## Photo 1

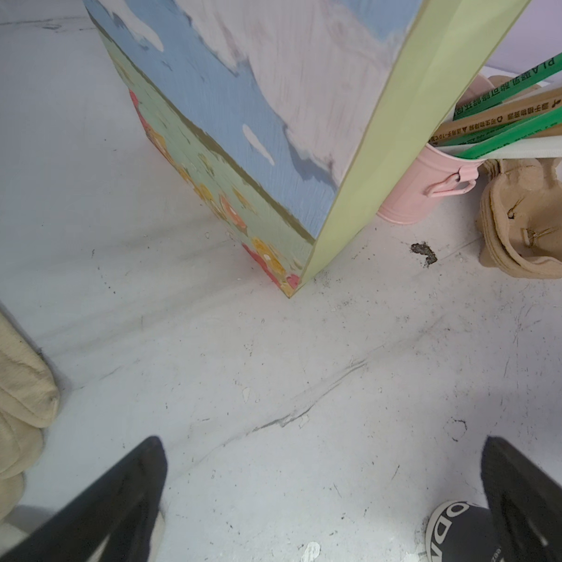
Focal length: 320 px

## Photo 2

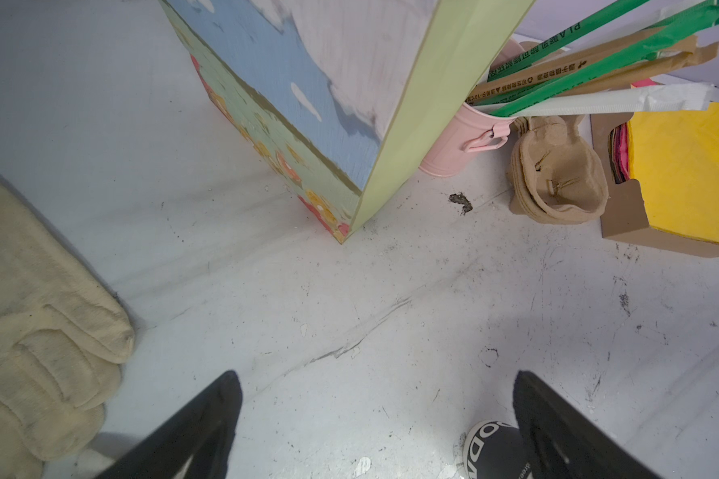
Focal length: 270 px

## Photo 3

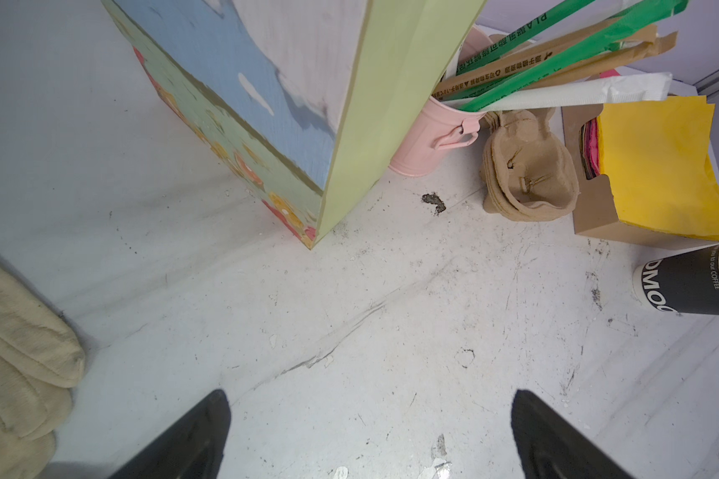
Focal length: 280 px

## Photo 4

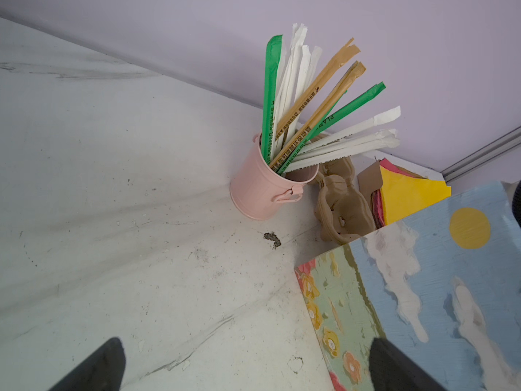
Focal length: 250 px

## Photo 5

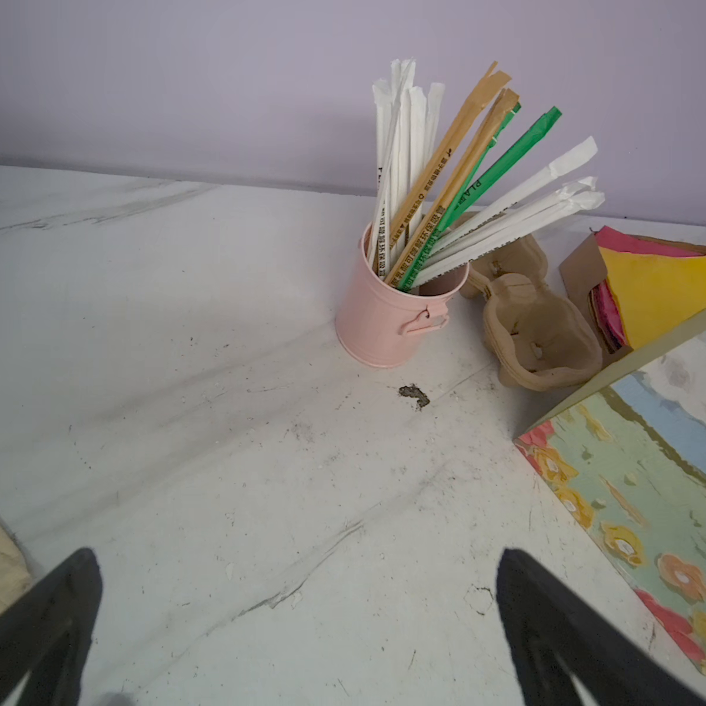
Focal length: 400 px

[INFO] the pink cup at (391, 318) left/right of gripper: right
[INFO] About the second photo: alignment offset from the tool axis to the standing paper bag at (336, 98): left 1.6 cm; up 8.4 cm
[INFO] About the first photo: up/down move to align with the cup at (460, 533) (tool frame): down 18.8 cm
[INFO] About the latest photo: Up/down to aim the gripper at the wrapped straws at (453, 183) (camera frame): up
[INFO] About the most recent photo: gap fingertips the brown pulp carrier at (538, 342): 42.9 cm
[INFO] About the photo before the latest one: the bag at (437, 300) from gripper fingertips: 20.6 cm
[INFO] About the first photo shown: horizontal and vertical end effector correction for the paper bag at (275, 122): left 1.8 cm; up 8.3 cm
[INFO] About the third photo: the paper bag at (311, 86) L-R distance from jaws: left 2.0 cm
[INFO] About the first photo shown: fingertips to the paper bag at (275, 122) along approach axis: 7.1 cm
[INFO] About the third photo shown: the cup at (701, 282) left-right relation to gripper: right
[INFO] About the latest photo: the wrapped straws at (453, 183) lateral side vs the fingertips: right
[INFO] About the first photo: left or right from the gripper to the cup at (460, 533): right
